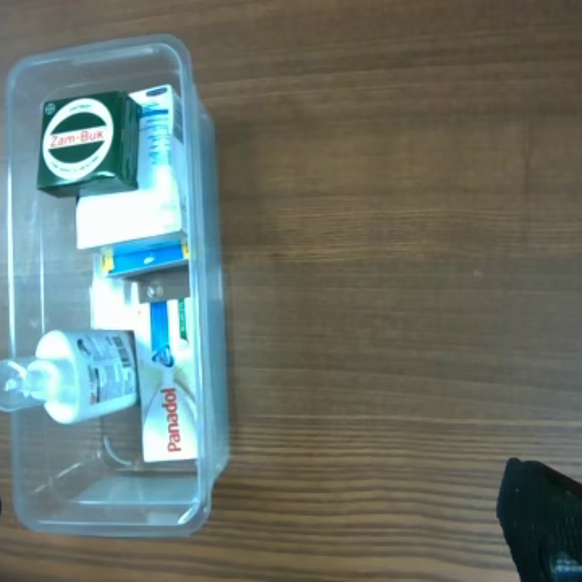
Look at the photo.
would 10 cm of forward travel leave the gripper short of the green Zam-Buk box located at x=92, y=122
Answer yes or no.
yes
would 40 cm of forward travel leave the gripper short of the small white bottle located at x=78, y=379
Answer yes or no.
no
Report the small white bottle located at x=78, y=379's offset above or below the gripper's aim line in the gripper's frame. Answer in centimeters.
down by 12.1 cm
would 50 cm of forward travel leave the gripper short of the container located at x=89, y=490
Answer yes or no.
no
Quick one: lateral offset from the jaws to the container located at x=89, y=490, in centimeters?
left by 12.9 cm
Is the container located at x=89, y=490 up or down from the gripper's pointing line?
down
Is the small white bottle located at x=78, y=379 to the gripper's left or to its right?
left
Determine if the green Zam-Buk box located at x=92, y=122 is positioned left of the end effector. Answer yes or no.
yes
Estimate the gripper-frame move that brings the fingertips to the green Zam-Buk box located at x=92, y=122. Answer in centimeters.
left by 11.3 cm; up by 2.9 cm; forward by 28.7 cm
